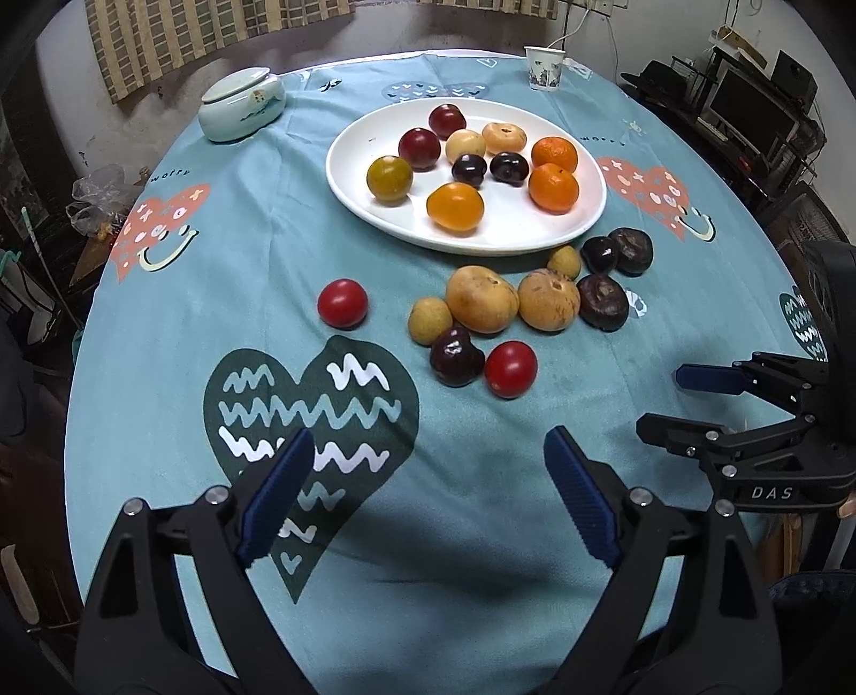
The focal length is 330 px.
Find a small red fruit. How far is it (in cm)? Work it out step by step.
Pixel: (343, 302)
Opposite edges: (317, 303), (368, 303)
Apparent span = 368 - 317 = 51 px
Actual span ≈ 3.2 cm
Depth = focal length · actual span / apparent span = 330 · 3.2 / 51 = 20.7 cm
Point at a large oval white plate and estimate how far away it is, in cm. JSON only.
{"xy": [512, 228], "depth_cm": 24.7}
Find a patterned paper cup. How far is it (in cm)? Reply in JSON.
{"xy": [551, 71], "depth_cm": 38.8}
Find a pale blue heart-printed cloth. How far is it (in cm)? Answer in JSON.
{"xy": [456, 582], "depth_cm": 13.7}
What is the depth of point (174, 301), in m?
0.214
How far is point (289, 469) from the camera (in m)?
0.091
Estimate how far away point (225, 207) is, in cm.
26.4
